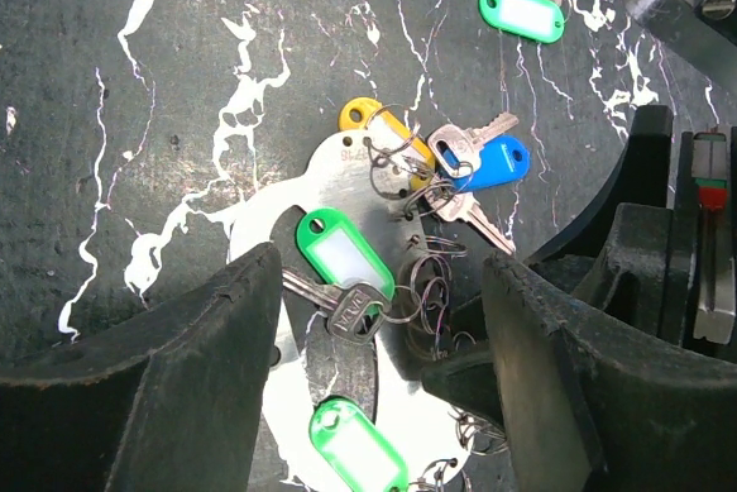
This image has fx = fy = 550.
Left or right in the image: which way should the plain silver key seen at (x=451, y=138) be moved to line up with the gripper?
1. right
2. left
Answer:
2
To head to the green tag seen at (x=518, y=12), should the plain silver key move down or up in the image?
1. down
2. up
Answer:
2
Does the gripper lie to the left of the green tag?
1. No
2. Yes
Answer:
2
